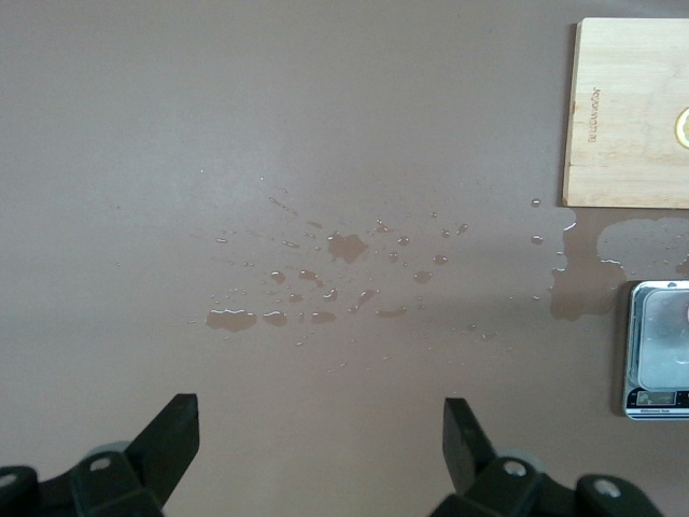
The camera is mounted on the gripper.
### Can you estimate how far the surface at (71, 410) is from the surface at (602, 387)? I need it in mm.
approximately 798 millimetres

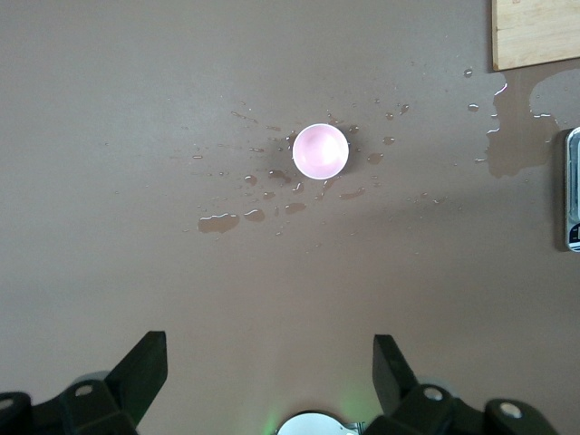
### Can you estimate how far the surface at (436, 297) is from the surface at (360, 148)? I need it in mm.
approximately 300 millimetres

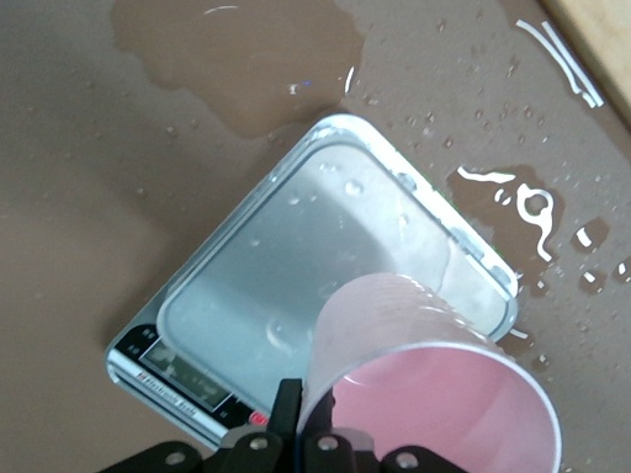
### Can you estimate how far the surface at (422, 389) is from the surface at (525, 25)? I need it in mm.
approximately 182 millimetres

